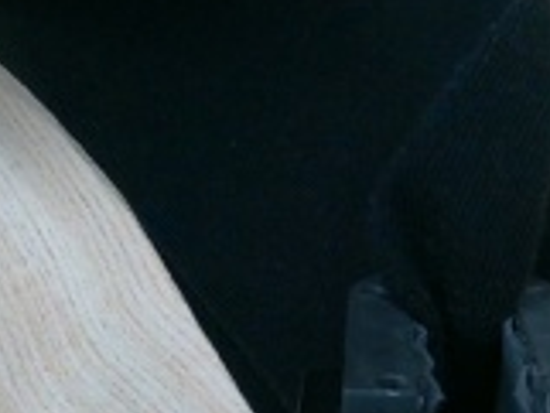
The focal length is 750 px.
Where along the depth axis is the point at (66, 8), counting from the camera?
17.8 cm
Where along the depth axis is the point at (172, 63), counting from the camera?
15.9 cm
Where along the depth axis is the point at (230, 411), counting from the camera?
12.3 cm
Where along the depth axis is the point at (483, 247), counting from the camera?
7.9 cm
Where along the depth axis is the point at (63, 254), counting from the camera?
15.2 cm
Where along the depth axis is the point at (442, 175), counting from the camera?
7.9 cm
